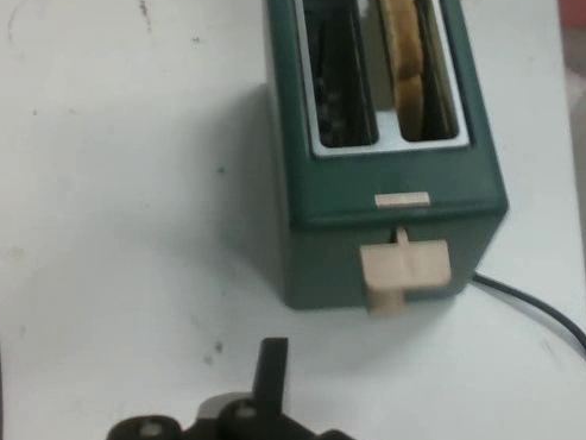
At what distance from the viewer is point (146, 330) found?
1.782 ft

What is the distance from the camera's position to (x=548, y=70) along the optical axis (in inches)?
25.27

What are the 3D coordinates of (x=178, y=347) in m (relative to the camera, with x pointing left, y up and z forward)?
(0.084, -0.095, 0.537)

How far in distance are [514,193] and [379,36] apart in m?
0.203

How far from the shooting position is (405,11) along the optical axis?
0.412 metres

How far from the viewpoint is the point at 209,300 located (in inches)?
21.76

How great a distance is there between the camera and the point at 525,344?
0.536 metres

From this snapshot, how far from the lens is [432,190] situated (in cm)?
41.5

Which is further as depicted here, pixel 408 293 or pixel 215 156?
pixel 215 156

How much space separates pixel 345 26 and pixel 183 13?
21.7 centimetres

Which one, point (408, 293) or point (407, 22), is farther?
point (408, 293)

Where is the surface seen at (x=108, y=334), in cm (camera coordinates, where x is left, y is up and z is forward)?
(13.6, -8.5, 54.2)

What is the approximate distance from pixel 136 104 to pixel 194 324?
0.207m

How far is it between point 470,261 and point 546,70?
0.835 ft

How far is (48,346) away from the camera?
0.538m

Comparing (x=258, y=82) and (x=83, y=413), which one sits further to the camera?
(x=258, y=82)

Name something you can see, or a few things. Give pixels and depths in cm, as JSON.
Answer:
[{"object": "beige lever", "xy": [404, 271], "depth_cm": 40.9}, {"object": "green toaster", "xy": [382, 170], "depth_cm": 42.1}]

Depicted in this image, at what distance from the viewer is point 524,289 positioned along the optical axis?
21.81 inches
